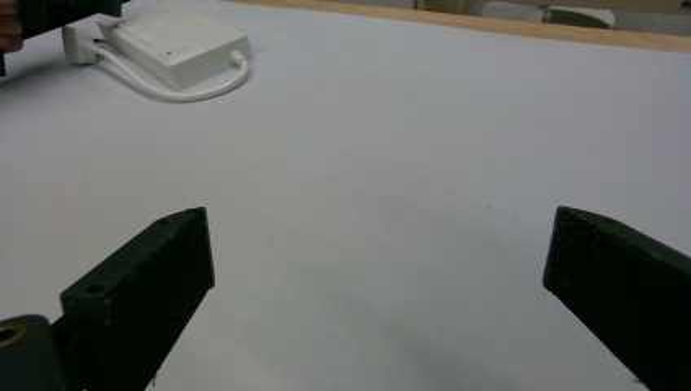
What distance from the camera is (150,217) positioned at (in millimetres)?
212

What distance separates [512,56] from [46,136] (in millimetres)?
404

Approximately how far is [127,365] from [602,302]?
95 mm

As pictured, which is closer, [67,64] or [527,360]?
[527,360]

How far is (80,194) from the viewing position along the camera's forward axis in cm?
23.4

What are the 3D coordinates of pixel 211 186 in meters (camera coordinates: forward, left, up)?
(0.226, 0.086, 0.005)

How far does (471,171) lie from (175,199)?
183 mm

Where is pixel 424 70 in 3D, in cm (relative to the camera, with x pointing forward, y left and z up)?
(30.8, -6.9, 10.8)

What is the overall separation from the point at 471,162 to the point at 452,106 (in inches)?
2.55

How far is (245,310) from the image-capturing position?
6.38 inches

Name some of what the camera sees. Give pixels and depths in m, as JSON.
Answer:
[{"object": "strip", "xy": [175, 41], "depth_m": 0.348}]

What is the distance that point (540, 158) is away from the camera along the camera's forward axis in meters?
0.215

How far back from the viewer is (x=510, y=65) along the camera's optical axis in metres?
0.299

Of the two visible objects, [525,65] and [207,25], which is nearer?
[525,65]

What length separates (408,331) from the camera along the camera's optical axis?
0.485ft

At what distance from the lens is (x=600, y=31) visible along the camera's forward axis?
367 mm

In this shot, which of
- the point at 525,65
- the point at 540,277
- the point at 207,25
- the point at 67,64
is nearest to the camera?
the point at 540,277

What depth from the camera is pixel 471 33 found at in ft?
1.171
